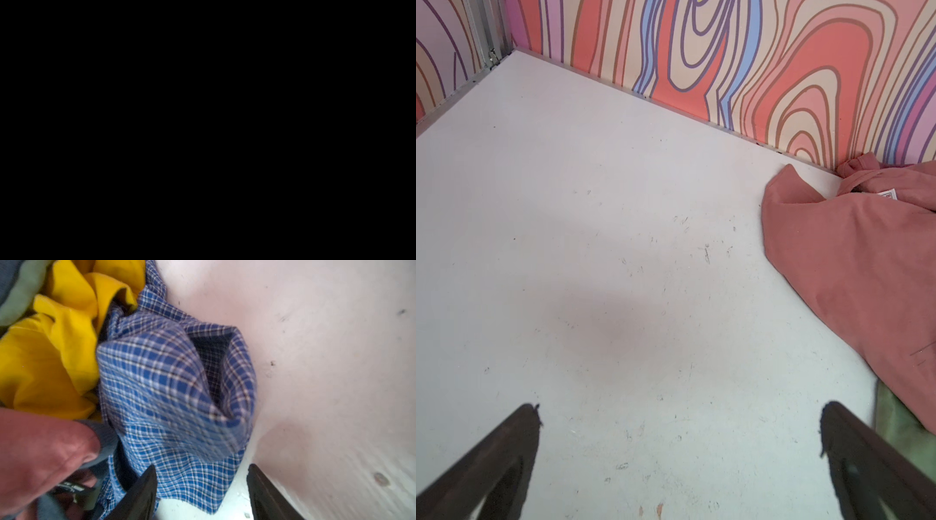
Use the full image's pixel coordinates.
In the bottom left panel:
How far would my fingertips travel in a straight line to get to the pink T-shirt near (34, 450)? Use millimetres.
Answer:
85
